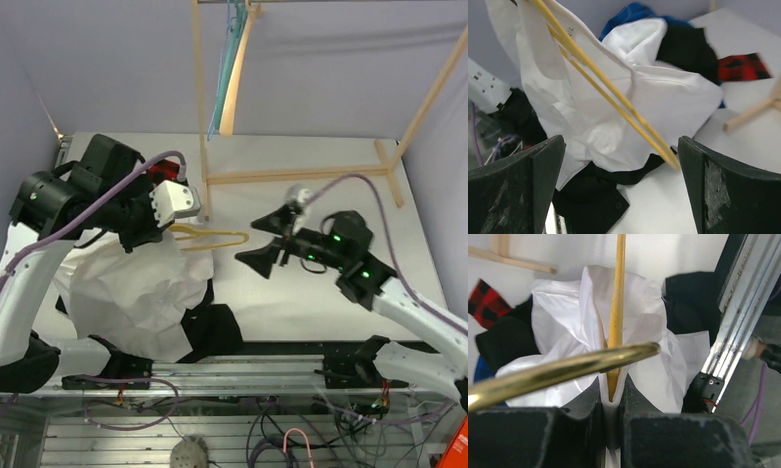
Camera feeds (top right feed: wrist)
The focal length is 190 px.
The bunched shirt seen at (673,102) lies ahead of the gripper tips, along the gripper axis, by 15.1 centimeters.
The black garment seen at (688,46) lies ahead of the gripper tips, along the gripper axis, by 29.4 centimeters.
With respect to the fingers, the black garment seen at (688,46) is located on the right.
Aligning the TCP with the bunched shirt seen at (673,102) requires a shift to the right.
